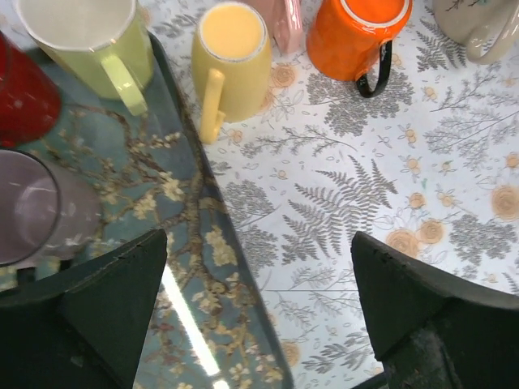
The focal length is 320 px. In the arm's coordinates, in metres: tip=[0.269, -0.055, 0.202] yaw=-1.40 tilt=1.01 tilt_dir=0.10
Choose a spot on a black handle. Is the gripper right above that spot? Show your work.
Black handle: pixel (362, 87)
Going straight down, the gripper lands at: (237, 241)
Offset right in the image ~ 0.136 m
Offset up in the image ~ 0.174 m
Image right, in the arm's axes = (cos(yaw), sin(yaw)) = (cos(-1.40), sin(-1.40)) = (0.170, -0.985)
Image up, in the arm's axes = (-sin(yaw), cos(yaw)) = (0.985, 0.170)
Move = offset right * image right + offset up * image up = 0.136 * (0.170, -0.985) + 0.174 * (0.985, 0.170) = (0.195, -0.104) m
Goal = tip + move = (0.269, -0.055) + (0.195, -0.104) = (0.464, -0.159) m
Length of the move = sqrt(0.195**2 + (-0.104)**2) = 0.221 m
Lined up (within 0.02 m)? 0.221 >= 0.02, so no
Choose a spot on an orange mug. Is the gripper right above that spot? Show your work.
Orange mug: pixel (352, 32)
Going straight down, the gripper lands at: (237, 241)
Offset right in the image ~ 0.099 m
Offset up in the image ~ 0.195 m
Image right, in the arm's axes = (cos(yaw), sin(yaw)) = (cos(-1.40), sin(-1.40)) = (0.170, -0.985)
Image up, in the arm's axes = (-sin(yaw), cos(yaw)) = (0.985, 0.170)
Move = offset right * image right + offset up * image up = 0.099 * (0.170, -0.985) + 0.195 * (0.985, 0.170) = (0.209, -0.064) m
Goal = tip + move = (0.269, -0.055) + (0.209, -0.064) = (0.478, -0.119) m
Length of the move = sqrt(0.209**2 + (-0.064)**2) = 0.219 m
Lined up (within 0.02 m)? 0.219 >= 0.02, so no
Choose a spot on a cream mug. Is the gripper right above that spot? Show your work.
Cream mug: pixel (469, 22)
Going straight down, the gripper lands at: (237, 241)
Offset right in the image ~ 0.260 m
Offset up in the image ~ 0.255 m
Image right, in the arm's axes = (cos(yaw), sin(yaw)) = (cos(-1.40), sin(-1.40)) = (0.170, -0.985)
Image up, in the arm's axes = (-sin(yaw), cos(yaw)) = (0.985, 0.170)
Move = offset right * image right + offset up * image up = 0.260 * (0.170, -0.985) + 0.255 * (0.985, 0.170) = (0.295, -0.213) m
Goal = tip + move = (0.269, -0.055) + (0.295, -0.213) = (0.564, -0.268) m
Length of the move = sqrt(0.295**2 + (-0.213)**2) = 0.364 m
Lined up (within 0.02 m)? 0.364 >= 0.02, so no
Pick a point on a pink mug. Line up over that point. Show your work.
Pink mug: pixel (281, 14)
Going straight down, the gripper lands at: (237, 241)
Offset right in the image ~ 0.035 m
Offset up in the image ~ 0.224 m
Image right, in the arm's axes = (cos(yaw), sin(yaw)) = (cos(-1.40), sin(-1.40)) = (0.170, -0.985)
Image up, in the arm's axes = (-sin(yaw), cos(yaw)) = (0.985, 0.170)
Move = offset right * image right + offset up * image up = 0.035 * (0.170, -0.985) + 0.224 * (0.985, 0.170) = (0.227, 0.004) m
Goal = tip + move = (0.269, -0.055) + (0.227, 0.004) = (0.496, -0.051) m
Length of the move = sqrt(0.227**2 + 0.004**2) = 0.227 m
Lined up before moving (within 0.02 m)? 0.227 >= 0.02, so no
